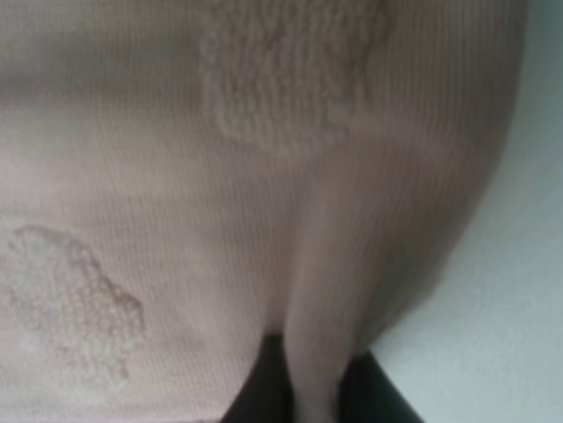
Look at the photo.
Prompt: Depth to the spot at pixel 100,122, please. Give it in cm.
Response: 10.1 cm

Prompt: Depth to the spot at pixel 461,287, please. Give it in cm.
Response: 11.3 cm

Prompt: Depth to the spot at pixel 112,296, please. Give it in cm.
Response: 11.7 cm

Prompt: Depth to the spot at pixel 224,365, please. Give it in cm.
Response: 12.2 cm

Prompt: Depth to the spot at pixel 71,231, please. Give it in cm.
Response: 11.3 cm

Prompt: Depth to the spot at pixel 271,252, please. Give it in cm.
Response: 11.0 cm

